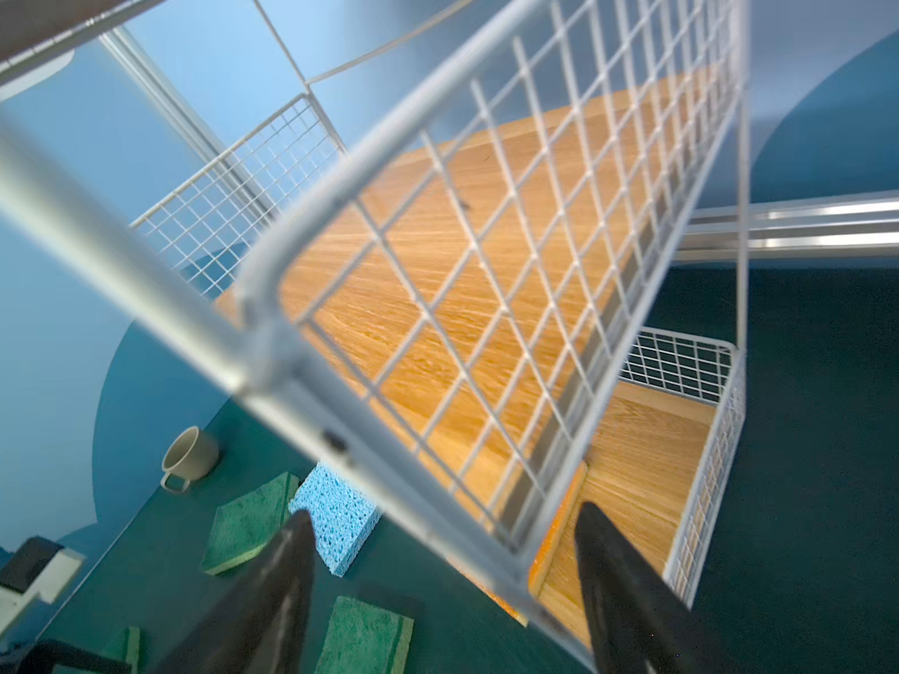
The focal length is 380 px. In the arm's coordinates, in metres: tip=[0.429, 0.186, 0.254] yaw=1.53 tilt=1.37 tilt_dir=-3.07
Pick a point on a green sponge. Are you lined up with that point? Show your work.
Green sponge: pixel (368, 640)
Where the gripper would land if lowered straight down: below the picture
Gap right in the picture ≈ -0.175 m
Gap up in the picture ≈ 0.039 m
Picture right, in the arm's axes = (cos(yaw), sin(yaw)) = (cos(1.53), sin(1.53)) = (0.041, 0.999)
Picture up, in the arm's axes = (-sin(yaw), cos(yaw)) = (-0.999, 0.041)
Move = gap right · picture right + gap up · picture up = -0.175 · (0.041, 0.999) + 0.039 · (-0.999, 0.041) = (-0.046, -0.173) m
Goal = tip + move = (0.429, 0.186) + (-0.046, -0.173) = (0.383, 0.013) m
Distance to move = √((-0.046)² + (-0.173)²) = 0.179 m
Lined up (within 0.02 m)? 0.179 ≥ 0.02, so no
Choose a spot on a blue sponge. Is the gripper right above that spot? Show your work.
Blue sponge: pixel (345, 515)
Where the gripper would land if lowered straight down: below the picture
Gap right in the picture ≈ -0.223 m
Gap up in the picture ≈ 0.141 m
Picture right, in the arm's axes = (cos(yaw), sin(yaw)) = (cos(1.53), sin(1.53)) = (0.041, 0.999)
Picture up, in the arm's axes = (-sin(yaw), cos(yaw)) = (-0.999, 0.041)
Move = gap right · picture right + gap up · picture up = -0.223 · (0.041, 0.999) + 0.141 · (-0.999, 0.041) = (-0.150, -0.217) m
Goal = tip + move = (0.429, 0.186) + (-0.150, -0.217) = (0.279, -0.031) m
Distance to move = √((-0.150)² + (-0.217)²) = 0.264 m
Lined up (within 0.02 m)? 0.264 ≥ 0.02, so no
